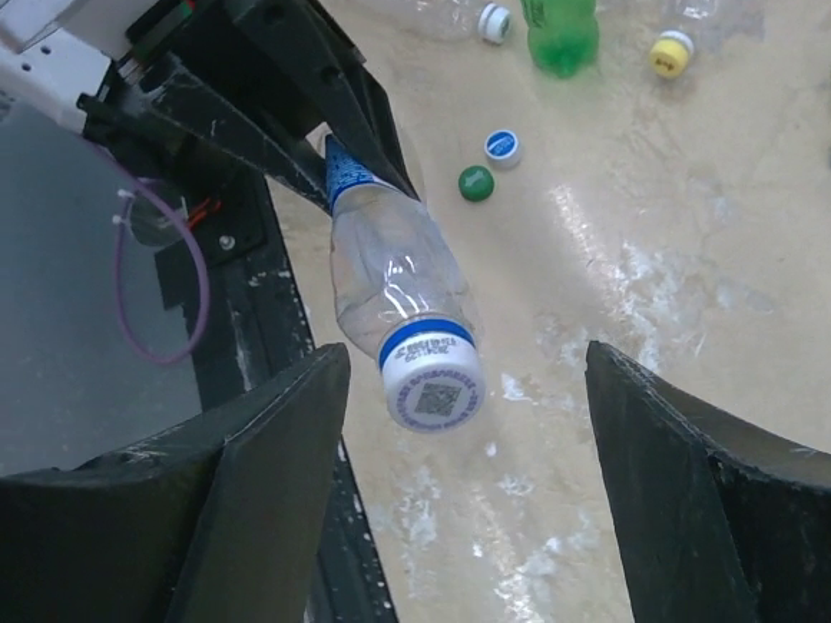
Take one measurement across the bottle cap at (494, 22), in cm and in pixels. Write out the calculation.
Actual span: about 3.0 cm
Edges: (488, 40), (501, 7)
Span in pixels = sqrt((501 - 488)^2 + (40 - 7)^2) = 35 px
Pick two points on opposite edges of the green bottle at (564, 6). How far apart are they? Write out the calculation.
Actual span: about 5.7 cm
Edges: (523, 8), (594, 5)
Span in pixels = sqrt((594 - 523)^2 + (8 - 5)^2) = 71 px
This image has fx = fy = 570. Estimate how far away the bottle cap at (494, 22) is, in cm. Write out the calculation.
Depth = focal length * actual span / span in pixels = 570 * 3.0 / 35 = 48.9 cm
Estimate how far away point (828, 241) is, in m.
0.40
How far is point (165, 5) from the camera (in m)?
0.20
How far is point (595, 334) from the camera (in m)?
0.42
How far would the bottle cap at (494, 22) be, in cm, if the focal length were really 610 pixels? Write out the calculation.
Depth = focal length * actual span / span in pixels = 610 * 3.0 / 35 = 52.3 cm
